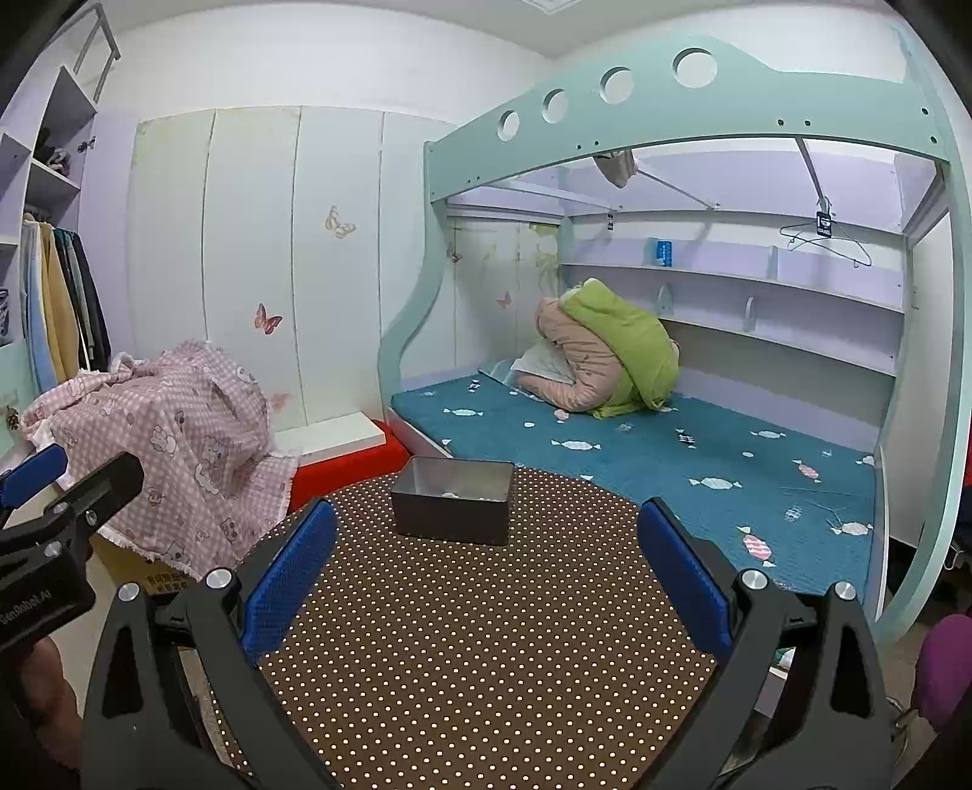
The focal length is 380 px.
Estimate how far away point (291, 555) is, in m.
0.083
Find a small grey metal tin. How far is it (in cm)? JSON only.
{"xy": [452, 499], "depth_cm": 41.8}
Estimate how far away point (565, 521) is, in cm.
47.5
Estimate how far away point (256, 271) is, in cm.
127.0
